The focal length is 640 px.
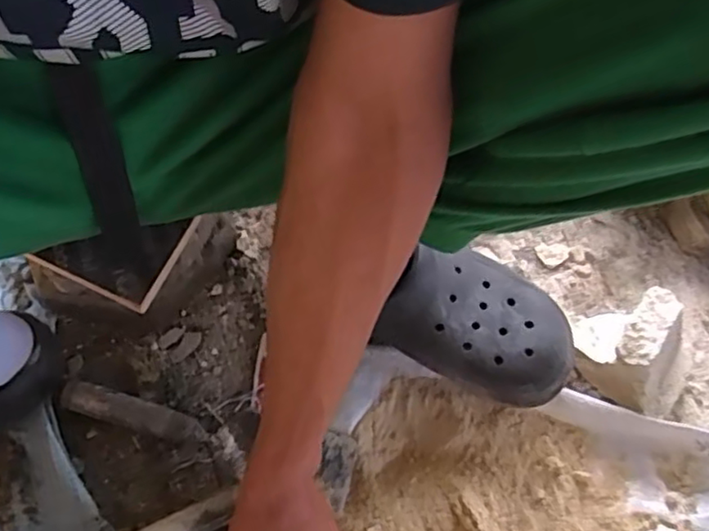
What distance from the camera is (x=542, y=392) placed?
0.537m

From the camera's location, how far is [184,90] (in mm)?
360

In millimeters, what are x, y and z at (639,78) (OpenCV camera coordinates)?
(108, -72, 255)

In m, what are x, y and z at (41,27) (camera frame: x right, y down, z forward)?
(-0.130, -0.099, 0.247)

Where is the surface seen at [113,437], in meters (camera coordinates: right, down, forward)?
(-0.221, 0.156, 0.569)

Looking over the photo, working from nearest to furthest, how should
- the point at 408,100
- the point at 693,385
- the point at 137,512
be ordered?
1. the point at 408,100
2. the point at 137,512
3. the point at 693,385

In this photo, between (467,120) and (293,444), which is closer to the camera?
(467,120)

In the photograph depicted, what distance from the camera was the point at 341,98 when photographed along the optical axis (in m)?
0.285

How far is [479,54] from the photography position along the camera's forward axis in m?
0.304

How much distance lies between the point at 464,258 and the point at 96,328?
14.05 inches

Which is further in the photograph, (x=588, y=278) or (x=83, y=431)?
(x=588, y=278)

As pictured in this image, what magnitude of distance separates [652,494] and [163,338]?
0.455 metres

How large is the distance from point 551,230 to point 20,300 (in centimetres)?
54.2

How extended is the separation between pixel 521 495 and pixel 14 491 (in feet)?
1.432

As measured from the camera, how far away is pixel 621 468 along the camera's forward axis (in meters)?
0.591

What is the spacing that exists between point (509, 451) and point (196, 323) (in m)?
0.311

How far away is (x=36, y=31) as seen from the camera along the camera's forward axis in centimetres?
25.0

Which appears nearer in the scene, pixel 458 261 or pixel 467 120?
pixel 467 120

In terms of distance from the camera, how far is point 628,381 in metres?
0.583

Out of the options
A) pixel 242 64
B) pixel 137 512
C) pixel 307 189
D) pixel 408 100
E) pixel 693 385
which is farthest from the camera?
pixel 693 385

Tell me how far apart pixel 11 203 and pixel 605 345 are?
1.639 ft

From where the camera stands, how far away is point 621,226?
70.2cm

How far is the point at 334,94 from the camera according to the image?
0.935ft
